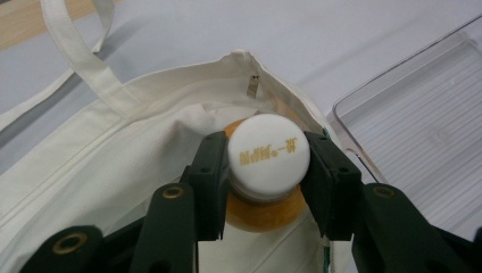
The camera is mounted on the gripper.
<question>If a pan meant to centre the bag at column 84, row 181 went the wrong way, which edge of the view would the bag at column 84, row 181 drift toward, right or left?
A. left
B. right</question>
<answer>A. left</answer>
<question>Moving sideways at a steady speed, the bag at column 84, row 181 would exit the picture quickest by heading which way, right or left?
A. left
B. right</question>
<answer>A. left</answer>
